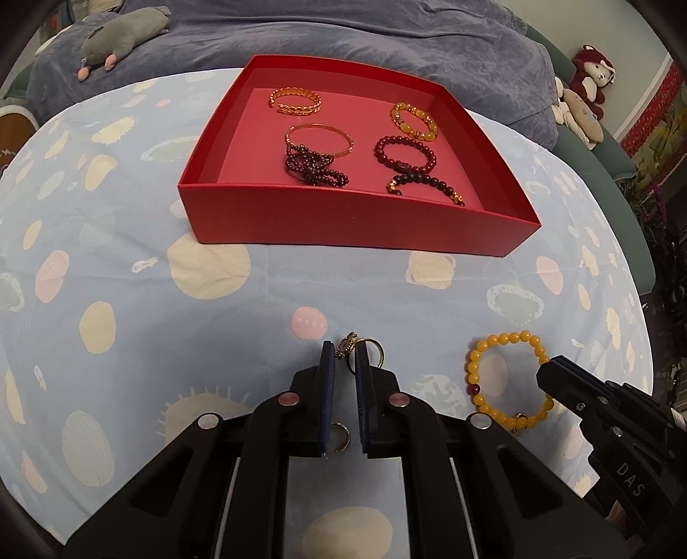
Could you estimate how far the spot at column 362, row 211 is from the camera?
approximately 138 mm

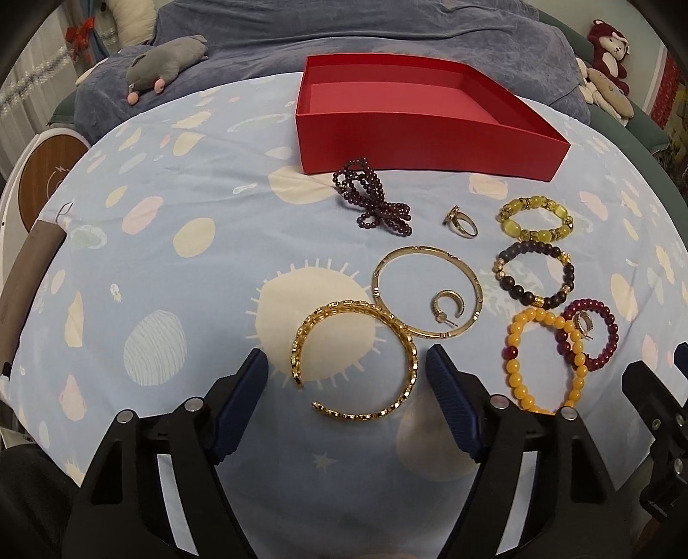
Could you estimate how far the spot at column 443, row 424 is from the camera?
approximately 102 mm

